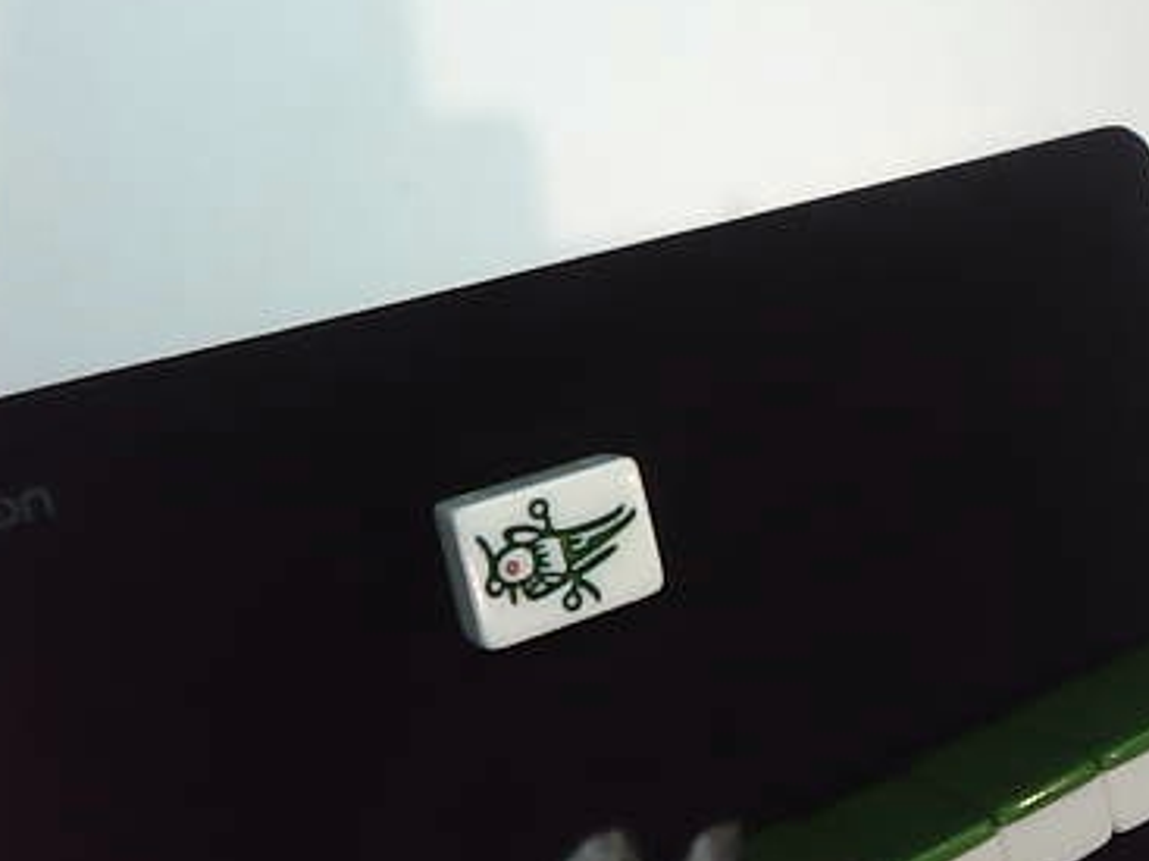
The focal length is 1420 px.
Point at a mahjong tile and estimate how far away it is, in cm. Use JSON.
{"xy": [549, 549], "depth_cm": 31.5}
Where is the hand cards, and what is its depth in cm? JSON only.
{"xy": [1012, 806], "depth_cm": 34.7}
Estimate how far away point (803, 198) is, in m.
0.38
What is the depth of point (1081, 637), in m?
0.41
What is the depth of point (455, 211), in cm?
33.4
